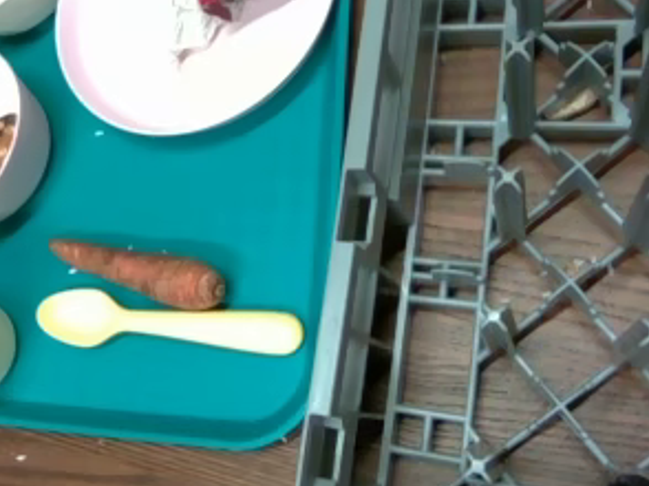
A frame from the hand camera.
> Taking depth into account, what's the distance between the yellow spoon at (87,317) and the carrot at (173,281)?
0.063m
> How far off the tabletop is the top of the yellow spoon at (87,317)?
0.018m
